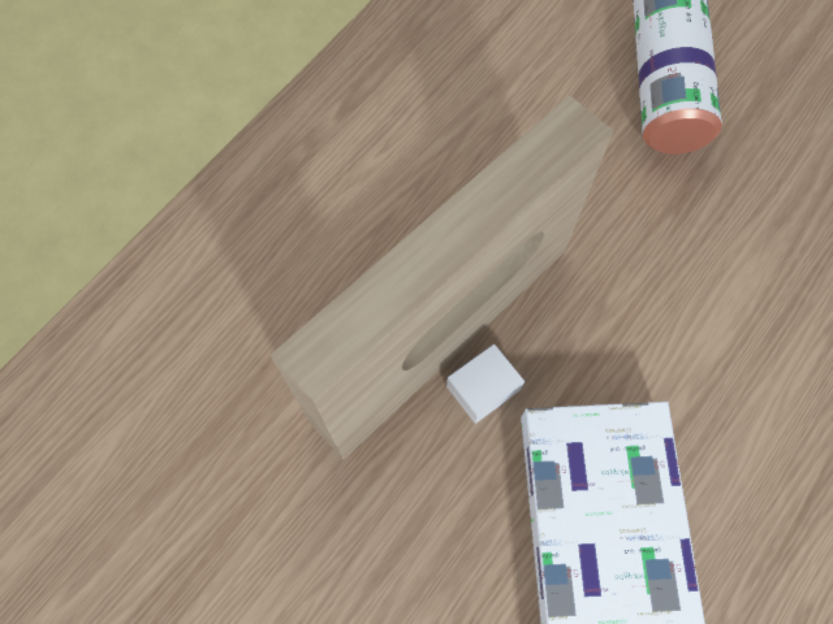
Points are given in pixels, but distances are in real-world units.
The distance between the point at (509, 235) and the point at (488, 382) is 12.2 cm.
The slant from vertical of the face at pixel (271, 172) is 90 degrees.
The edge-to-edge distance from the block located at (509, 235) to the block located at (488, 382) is 1.1 cm.
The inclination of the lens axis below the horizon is 69 degrees.
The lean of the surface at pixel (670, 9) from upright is 71 degrees.
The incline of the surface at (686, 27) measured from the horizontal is 1 degree.
